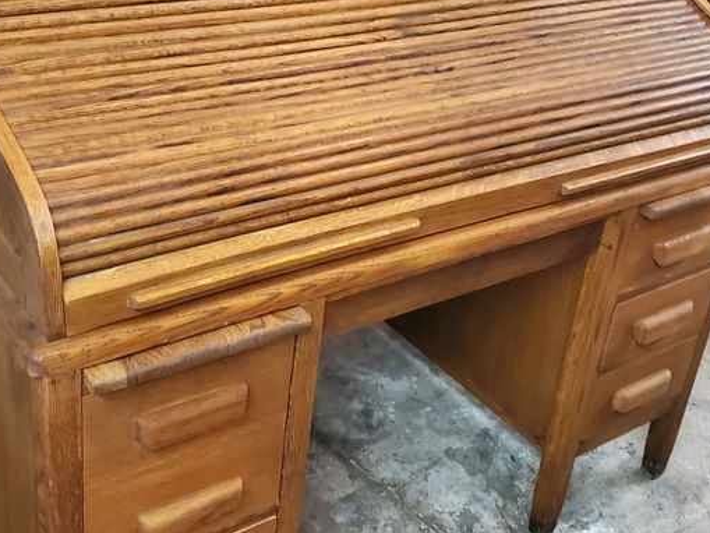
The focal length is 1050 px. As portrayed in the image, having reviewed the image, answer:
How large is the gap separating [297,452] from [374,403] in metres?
0.97

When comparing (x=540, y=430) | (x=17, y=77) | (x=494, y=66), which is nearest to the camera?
(x=17, y=77)

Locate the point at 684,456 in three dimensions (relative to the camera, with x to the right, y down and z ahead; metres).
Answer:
(0.75, 0.43, 2.44)

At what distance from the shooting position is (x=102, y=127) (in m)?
1.21

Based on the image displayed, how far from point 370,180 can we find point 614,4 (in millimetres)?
677

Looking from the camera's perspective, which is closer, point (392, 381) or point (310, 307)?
point (310, 307)

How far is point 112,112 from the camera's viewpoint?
1.23m

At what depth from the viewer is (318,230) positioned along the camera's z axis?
1.32 metres

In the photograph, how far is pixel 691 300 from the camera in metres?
2.01

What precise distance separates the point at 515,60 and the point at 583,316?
0.51 meters

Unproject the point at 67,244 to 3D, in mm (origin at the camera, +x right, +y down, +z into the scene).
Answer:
(-310, -23, 1130)

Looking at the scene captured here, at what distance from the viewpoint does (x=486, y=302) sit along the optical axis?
2.15 meters

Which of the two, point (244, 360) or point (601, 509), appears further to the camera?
point (601, 509)

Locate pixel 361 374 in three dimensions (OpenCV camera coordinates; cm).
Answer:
(2, 26, 257)

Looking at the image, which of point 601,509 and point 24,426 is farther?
point 601,509

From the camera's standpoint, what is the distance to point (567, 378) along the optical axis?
195 centimetres

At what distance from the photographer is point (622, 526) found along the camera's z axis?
7.27 ft

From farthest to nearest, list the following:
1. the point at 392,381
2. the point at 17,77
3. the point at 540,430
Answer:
the point at 392,381 > the point at 540,430 > the point at 17,77

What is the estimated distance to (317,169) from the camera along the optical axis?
1313mm

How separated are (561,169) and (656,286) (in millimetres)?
471

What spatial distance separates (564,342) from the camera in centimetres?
195

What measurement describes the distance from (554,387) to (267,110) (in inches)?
37.4

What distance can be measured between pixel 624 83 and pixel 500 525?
0.98 meters
